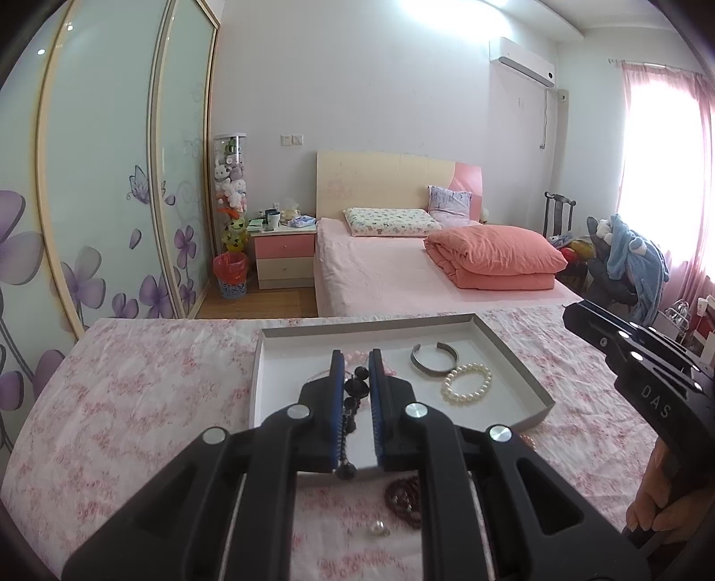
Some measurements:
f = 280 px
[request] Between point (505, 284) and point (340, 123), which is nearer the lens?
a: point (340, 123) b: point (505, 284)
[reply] b
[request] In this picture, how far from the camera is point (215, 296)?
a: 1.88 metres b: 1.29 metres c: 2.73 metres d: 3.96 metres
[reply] a
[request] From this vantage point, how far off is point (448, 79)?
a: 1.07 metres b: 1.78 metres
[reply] b
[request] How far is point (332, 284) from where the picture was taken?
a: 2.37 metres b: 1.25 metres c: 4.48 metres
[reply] b
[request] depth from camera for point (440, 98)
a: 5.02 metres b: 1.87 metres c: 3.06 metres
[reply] b
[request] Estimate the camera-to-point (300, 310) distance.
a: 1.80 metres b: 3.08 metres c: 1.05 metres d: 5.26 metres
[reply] a
